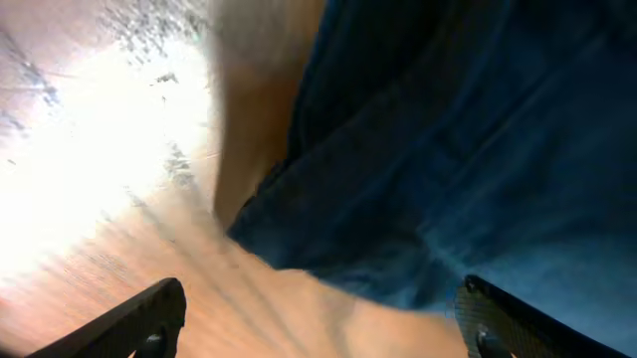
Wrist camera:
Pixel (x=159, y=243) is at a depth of 113 mm.
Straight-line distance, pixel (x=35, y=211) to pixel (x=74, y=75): 54 mm.
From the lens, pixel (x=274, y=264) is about 117 mm away.
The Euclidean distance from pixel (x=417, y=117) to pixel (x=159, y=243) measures 95 mm.
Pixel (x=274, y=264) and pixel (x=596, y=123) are 108 mm apart.
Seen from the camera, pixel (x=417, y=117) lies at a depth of 85 mm.
